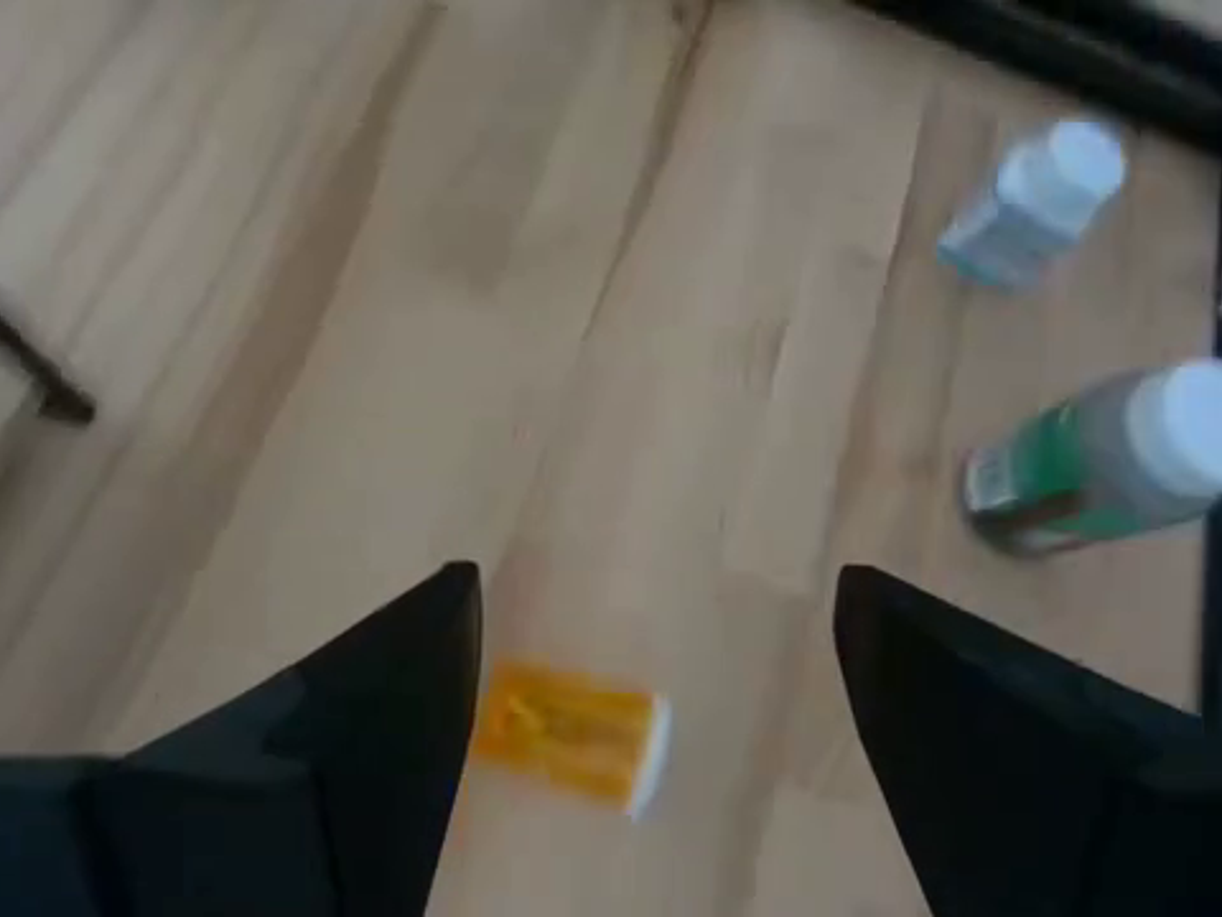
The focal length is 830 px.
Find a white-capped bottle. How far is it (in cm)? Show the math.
Location: (1062, 169)
Opposite edges: (998, 172), (1080, 237)
Size in pixels = √((1080 − 998)² + (237 − 172)²) = 105 px
Real size ≈ 4.9 cm
Distance = focal length × real size / size in pixels = 830 × 4.9 / 105 = 38.7 cm
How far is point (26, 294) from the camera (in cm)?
34.4
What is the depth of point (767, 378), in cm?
40.1
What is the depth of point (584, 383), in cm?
38.2
